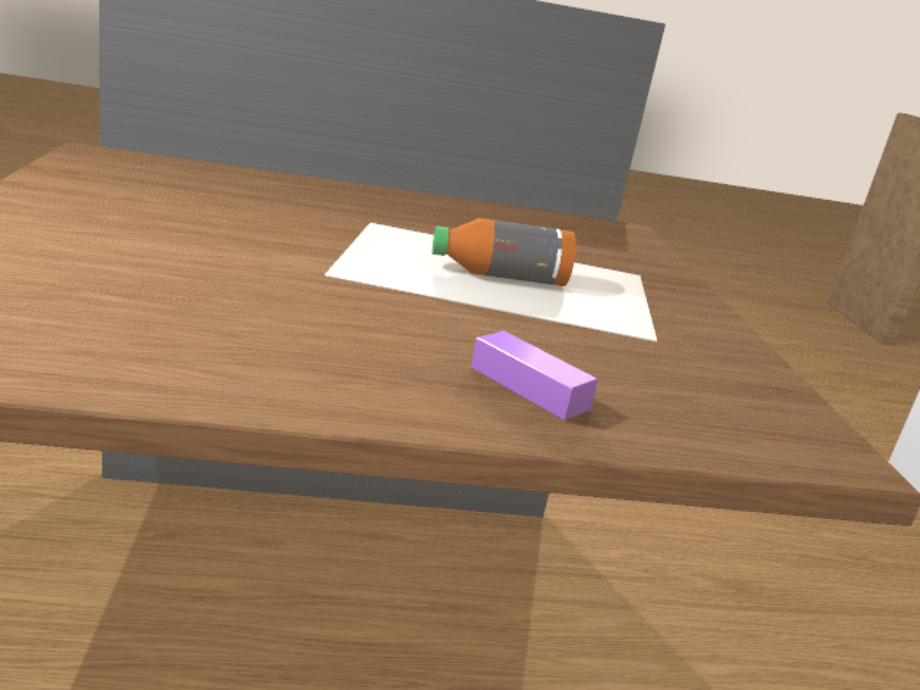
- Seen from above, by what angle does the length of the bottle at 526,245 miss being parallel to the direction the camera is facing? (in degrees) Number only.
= 82
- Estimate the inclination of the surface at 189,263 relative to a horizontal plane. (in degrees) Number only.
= 0
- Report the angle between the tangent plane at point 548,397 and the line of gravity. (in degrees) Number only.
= 0
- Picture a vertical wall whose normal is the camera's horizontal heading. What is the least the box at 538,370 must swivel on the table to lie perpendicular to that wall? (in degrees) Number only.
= 50
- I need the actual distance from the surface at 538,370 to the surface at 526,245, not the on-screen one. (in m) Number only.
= 0.26
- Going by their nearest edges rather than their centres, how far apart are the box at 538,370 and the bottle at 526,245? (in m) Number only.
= 0.19
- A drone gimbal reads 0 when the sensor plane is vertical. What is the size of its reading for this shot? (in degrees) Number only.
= 23
